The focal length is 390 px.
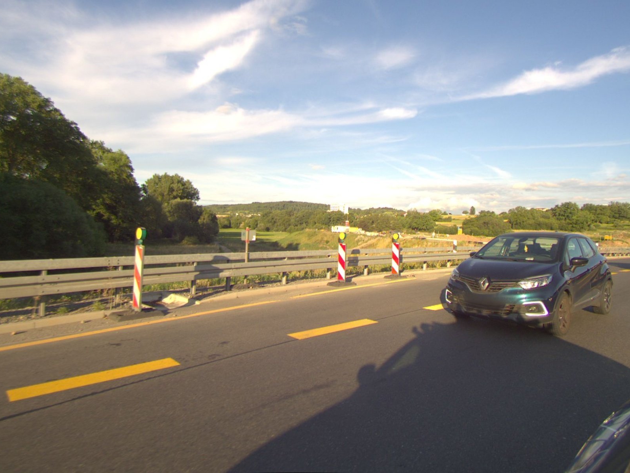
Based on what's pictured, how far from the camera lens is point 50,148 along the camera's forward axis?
7736 cm

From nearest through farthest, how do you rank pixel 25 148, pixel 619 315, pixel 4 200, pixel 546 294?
pixel 546 294
pixel 619 315
pixel 4 200
pixel 25 148

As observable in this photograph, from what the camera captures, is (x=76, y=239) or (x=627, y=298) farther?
(x=76, y=239)

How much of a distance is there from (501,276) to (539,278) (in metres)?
0.51

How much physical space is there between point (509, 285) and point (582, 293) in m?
1.48

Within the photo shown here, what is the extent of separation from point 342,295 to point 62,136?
3223 inches

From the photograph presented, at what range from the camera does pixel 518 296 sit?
5960 millimetres

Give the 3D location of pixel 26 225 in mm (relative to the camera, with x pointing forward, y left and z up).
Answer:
(51694, 39340, 1408)

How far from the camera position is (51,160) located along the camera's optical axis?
235 ft

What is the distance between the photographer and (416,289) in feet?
34.7

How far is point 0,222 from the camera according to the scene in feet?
163

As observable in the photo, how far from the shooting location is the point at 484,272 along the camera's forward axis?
6.42 metres

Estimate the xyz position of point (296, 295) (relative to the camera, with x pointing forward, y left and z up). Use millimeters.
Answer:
(9107, 433, -1322)

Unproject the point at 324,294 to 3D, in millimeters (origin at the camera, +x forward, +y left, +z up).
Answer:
(9265, -218, -1321)

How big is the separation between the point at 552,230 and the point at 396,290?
3882 mm

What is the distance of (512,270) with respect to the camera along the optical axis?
243 inches

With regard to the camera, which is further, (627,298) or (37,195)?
(37,195)

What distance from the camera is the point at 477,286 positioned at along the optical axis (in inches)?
252

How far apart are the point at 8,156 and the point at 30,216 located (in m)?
32.4

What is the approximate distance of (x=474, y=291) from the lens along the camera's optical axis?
6.47 m

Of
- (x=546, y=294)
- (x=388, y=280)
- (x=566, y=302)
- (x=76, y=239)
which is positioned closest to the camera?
(x=546, y=294)

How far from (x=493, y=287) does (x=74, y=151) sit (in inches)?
3421

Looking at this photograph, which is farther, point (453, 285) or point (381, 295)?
point (381, 295)
